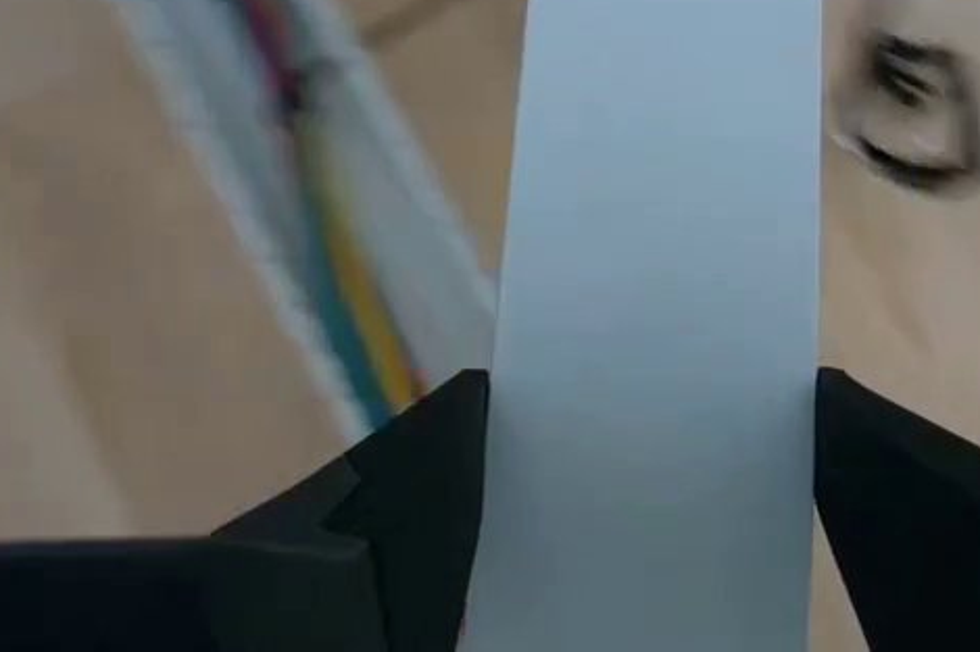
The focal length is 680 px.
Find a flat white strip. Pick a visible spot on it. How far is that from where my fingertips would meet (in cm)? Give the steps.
Where the fingertips would meet: pixel (649, 394), depth ≈ 10.9 cm
Flat white strip: pixel (662, 176), depth ≈ 11.0 cm
Forward = object depth - fingertip depth = 11.0 - 10.9 = 0.1 cm
Right of the fingertips ≈ 0.2 cm
Down from the fingertips ≈ -3.5 cm
Straight-line distance = √(forward² + right² + down²) = √(0.1² + 0.2² + (-3.5)²) = 3.5 cm
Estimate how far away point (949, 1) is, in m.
0.300
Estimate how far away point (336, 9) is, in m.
0.255
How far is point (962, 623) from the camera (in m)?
0.064
